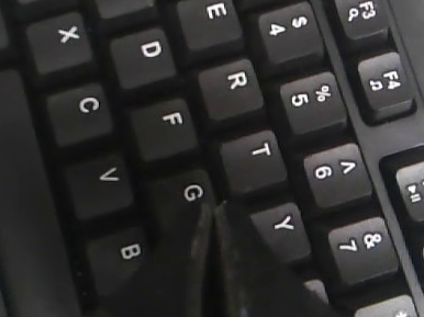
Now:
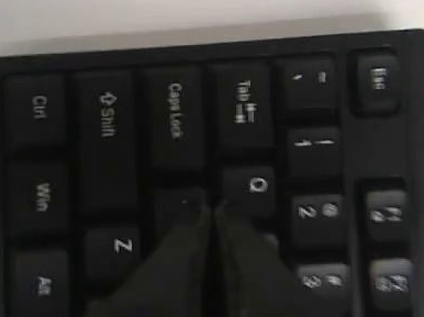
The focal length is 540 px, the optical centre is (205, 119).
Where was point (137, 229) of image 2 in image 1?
out of view
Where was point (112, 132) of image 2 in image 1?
out of view
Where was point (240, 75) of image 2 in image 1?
out of view
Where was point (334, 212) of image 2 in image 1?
out of view
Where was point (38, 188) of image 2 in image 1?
out of view
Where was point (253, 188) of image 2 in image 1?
out of view
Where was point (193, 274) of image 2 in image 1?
on the gripper
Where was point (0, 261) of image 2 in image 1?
out of view
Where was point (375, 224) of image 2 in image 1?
out of view
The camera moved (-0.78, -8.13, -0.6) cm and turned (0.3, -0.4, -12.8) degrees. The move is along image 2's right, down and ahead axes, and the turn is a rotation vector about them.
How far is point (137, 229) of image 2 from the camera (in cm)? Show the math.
Same point in image 1: out of view, so can't triangulate
Estimated depth ~ 14.8 cm
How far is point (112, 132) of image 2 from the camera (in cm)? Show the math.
Same point in image 1: out of view, so can't triangulate
Estimated depth ~ 15.0 cm
